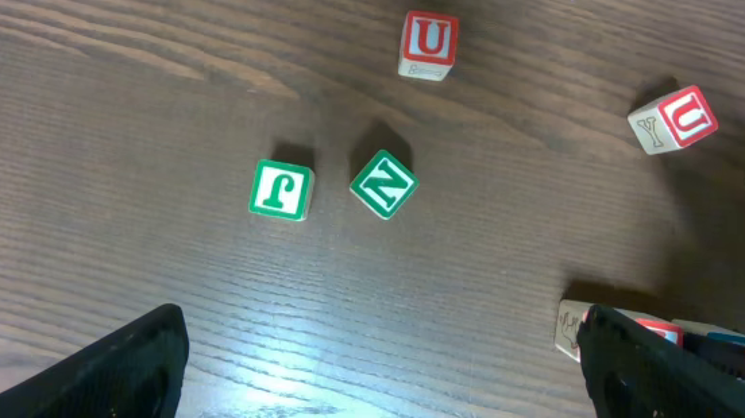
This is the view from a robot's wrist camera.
Question: For a straight-on approach to the cube seen at x=428, y=38, what lateral and vertical repositioning does the gripper need first?
Answer: 29 millimeters right, then 32 millimeters up

Question: For this image, determine the depth of the cube seen at x=428, y=38.
Answer: About 254 millimeters

Question: How much approach distance remains between the fingertips and the block seen at x=675, y=122?
Answer: About 177 millimeters

